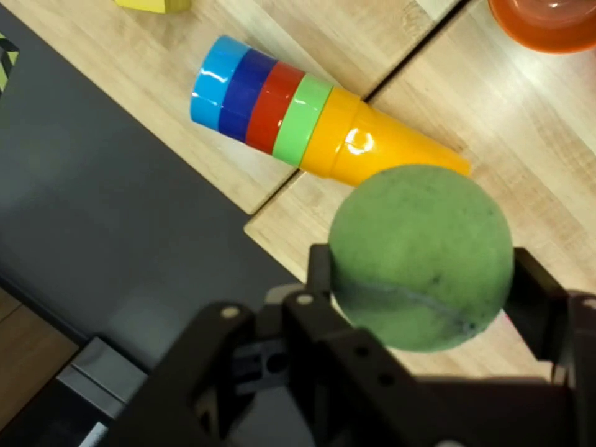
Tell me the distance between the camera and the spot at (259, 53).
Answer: It's roughly 16.4 inches from the lens.
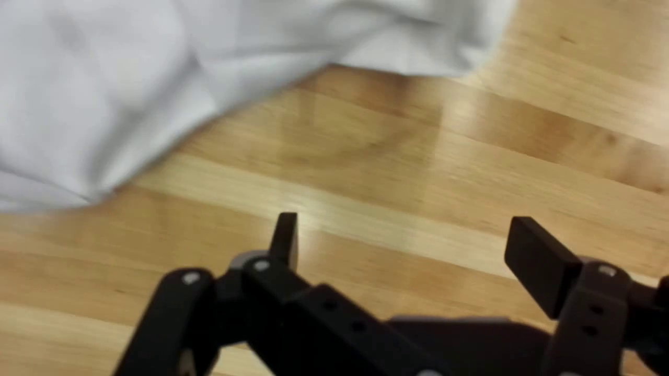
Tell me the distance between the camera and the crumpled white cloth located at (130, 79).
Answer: It's roughly 6.9 inches from the lens.
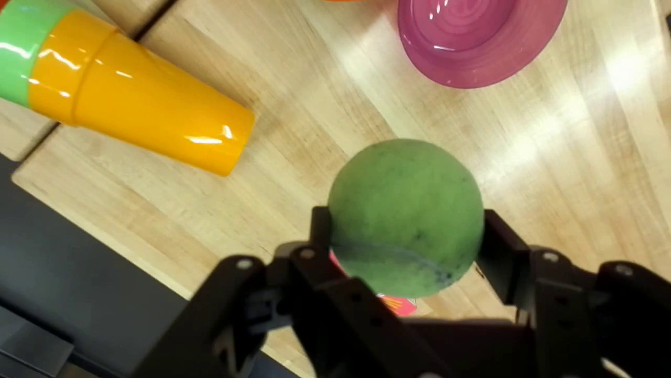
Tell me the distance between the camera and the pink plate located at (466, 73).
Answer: It's roughly 12.3 inches from the lens.
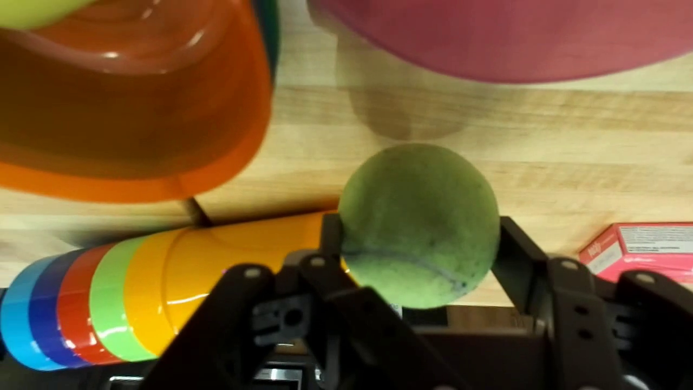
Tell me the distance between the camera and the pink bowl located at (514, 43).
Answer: It's roughly 3.6 inches from the lens.
